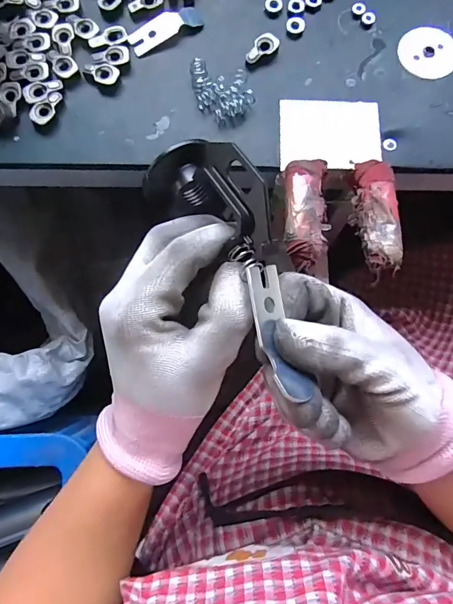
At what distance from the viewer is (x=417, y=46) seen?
0.313 m

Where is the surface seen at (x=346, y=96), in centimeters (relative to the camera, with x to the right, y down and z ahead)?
(9.3, -16.0, 30.8)

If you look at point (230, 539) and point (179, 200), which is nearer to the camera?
point (179, 200)

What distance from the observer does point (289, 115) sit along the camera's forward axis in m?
0.297

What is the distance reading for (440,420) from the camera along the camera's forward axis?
0.673ft

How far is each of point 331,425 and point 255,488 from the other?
142 millimetres

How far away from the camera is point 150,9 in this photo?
0.307 meters

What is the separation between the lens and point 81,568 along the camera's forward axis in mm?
248

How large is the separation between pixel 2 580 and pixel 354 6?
48.5 cm

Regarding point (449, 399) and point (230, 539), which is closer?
point (449, 399)

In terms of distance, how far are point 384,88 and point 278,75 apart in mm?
83

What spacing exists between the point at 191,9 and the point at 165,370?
291 mm

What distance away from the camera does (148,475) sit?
224mm

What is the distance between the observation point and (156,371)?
19.8 centimetres

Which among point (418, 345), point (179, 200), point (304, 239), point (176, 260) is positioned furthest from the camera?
point (418, 345)

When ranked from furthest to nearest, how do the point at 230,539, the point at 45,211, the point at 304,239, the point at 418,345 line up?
1. the point at 45,211
2. the point at 418,345
3. the point at 230,539
4. the point at 304,239

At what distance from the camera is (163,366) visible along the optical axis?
7.81 inches

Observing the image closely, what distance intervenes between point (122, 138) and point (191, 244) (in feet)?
0.520

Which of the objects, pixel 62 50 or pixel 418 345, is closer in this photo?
pixel 62 50

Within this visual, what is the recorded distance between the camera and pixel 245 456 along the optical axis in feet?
1.123

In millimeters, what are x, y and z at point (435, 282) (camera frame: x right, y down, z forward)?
(226, -23, 449)

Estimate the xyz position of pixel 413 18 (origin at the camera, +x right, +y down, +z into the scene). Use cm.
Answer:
(15.3, -23.3, 32.1)

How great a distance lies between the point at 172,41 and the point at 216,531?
368 mm
